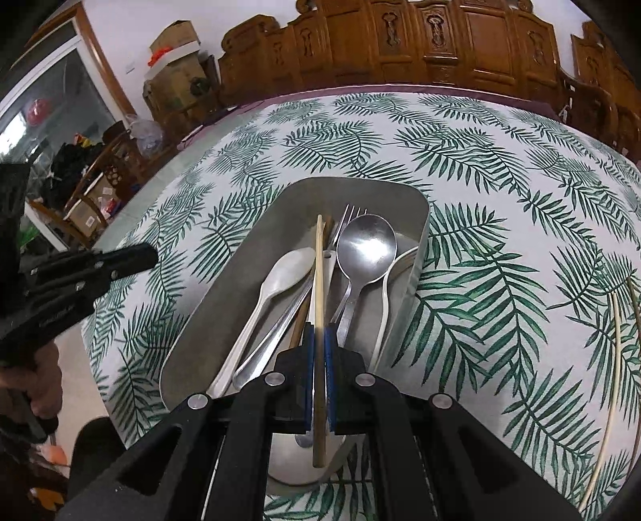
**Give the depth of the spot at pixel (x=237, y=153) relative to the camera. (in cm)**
45.9 cm

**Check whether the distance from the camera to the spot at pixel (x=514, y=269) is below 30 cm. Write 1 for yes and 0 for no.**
1

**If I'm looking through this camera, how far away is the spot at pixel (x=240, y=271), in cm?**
18.3 cm

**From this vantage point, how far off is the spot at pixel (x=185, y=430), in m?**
0.052 m

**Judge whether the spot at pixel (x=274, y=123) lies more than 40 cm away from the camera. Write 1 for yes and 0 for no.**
1

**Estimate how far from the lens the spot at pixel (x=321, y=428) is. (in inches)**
3.8 in

